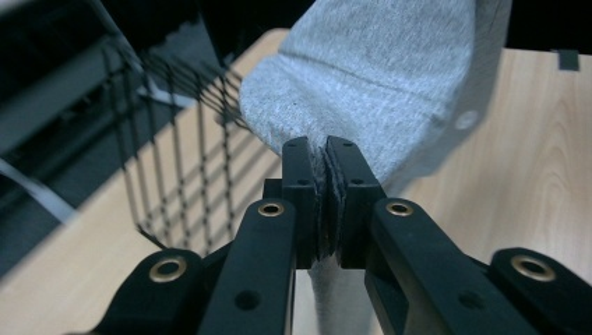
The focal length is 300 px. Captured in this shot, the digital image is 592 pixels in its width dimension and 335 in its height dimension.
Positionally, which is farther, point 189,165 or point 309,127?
point 189,165

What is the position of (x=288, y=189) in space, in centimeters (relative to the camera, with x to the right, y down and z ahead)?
(-0.2, 0.6, 8.3)

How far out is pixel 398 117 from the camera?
158 mm

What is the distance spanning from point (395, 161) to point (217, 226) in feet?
0.846

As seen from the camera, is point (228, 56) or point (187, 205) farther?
point (228, 56)

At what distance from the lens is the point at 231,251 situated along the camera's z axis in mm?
63

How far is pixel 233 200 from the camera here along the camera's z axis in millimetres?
364

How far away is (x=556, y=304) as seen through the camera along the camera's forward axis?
1.98 inches

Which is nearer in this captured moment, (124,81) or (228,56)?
(228,56)

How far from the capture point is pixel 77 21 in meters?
1.618

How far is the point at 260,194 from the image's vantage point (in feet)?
1.183

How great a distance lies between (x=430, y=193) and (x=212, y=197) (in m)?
0.248

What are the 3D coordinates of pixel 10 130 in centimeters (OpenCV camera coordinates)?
(-116.0, -15.1, 122.2)

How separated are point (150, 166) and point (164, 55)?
1.924 m

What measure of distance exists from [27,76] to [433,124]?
1.994 metres

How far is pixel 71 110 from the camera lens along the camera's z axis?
1.724 meters

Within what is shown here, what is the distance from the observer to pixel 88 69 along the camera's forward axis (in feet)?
4.631

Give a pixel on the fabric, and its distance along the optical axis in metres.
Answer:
(377, 76), 0.176 metres
